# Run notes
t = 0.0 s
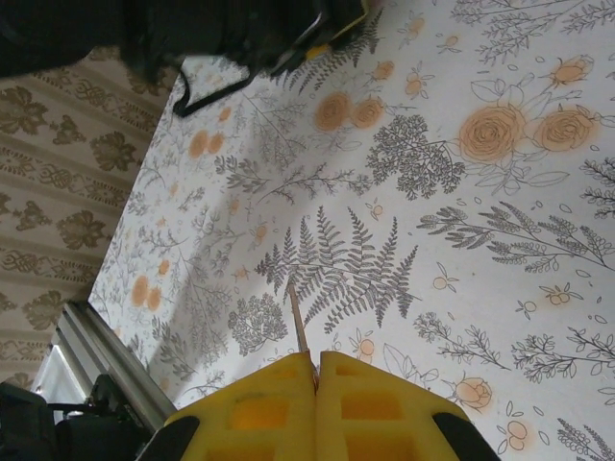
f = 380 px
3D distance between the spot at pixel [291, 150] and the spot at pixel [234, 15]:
14.2cm.
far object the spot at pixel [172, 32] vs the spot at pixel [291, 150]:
The spot at pixel [291, 150].
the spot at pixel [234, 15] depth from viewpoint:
24.3cm.
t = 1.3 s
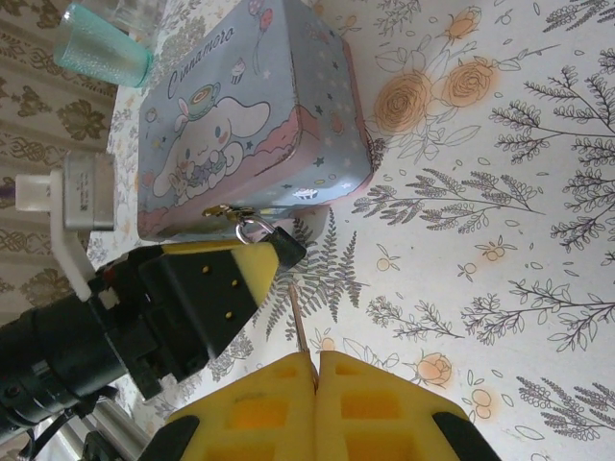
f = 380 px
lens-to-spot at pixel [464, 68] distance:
21.6cm.
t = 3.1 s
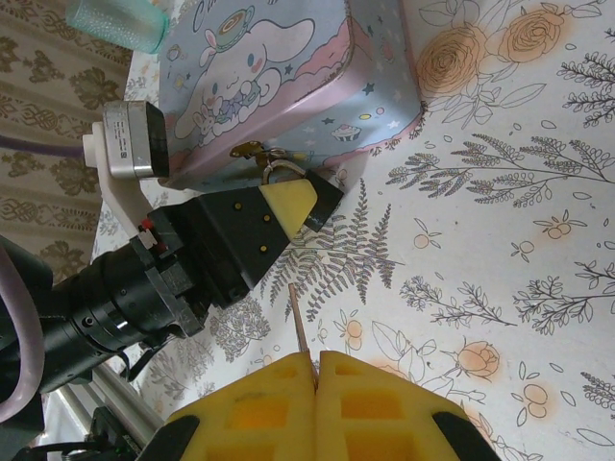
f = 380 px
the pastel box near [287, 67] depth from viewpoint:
19.0cm.
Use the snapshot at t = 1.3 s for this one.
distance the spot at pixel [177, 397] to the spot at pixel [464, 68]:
35.9cm.
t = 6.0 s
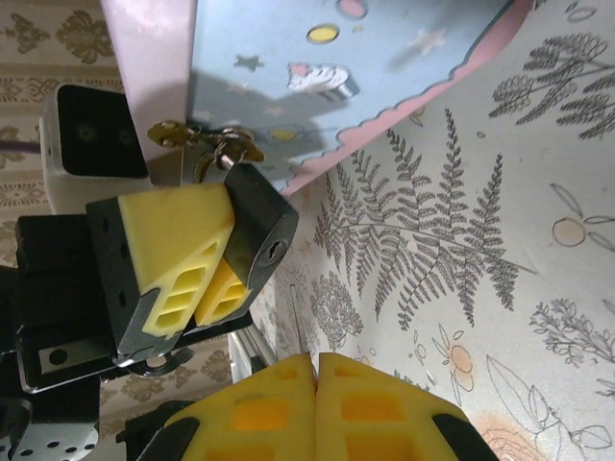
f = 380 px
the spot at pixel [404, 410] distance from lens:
6.4cm.
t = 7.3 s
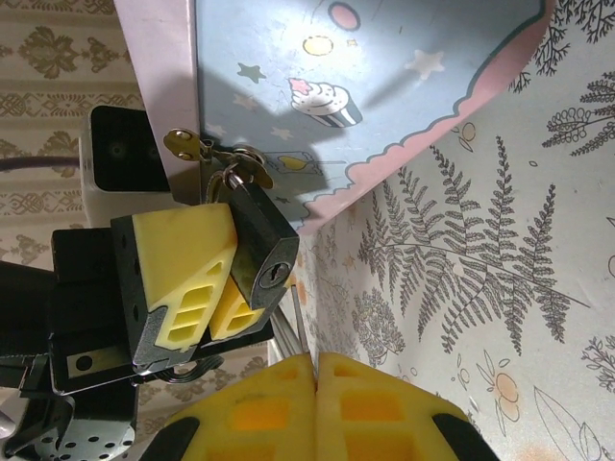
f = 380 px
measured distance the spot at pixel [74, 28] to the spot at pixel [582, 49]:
64.2cm.
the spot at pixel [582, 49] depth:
10.3cm.
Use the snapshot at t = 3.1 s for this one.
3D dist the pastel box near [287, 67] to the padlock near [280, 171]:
6.6cm.
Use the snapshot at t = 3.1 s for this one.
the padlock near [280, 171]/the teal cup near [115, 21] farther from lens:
The teal cup.
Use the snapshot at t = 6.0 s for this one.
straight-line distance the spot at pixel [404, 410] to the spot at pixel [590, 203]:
7.3cm.
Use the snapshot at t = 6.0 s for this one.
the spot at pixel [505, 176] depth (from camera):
11.6cm.
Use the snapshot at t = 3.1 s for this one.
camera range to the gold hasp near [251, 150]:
22.5cm.
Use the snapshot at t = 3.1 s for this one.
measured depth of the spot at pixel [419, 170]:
21.4cm.
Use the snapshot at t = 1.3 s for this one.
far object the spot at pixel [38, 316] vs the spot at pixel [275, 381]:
The spot at pixel [38, 316].
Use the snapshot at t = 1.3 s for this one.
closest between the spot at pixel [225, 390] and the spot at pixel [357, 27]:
The spot at pixel [225, 390].
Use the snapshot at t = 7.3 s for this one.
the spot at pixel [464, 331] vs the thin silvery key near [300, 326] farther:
The thin silvery key near [300, 326].
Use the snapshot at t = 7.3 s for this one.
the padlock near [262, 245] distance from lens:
11.0cm.
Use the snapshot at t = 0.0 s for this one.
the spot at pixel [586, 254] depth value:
19.5cm.
